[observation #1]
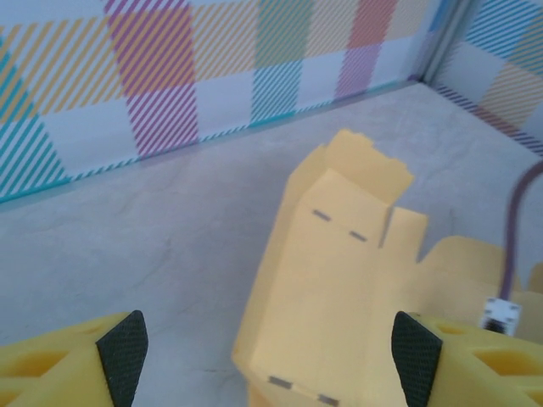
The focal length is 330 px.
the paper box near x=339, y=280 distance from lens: 30.1 cm
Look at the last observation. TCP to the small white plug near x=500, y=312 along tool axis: 11.0 cm
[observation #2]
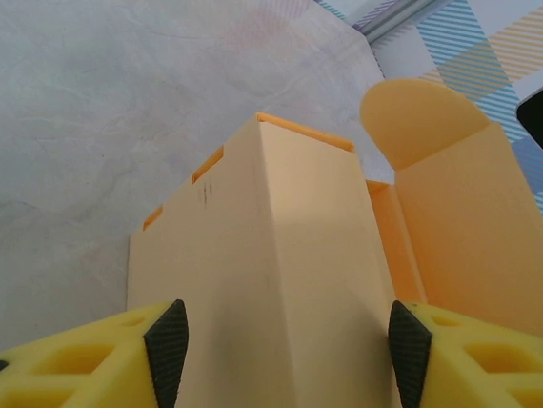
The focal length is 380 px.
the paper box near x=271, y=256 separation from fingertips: 1.9 cm
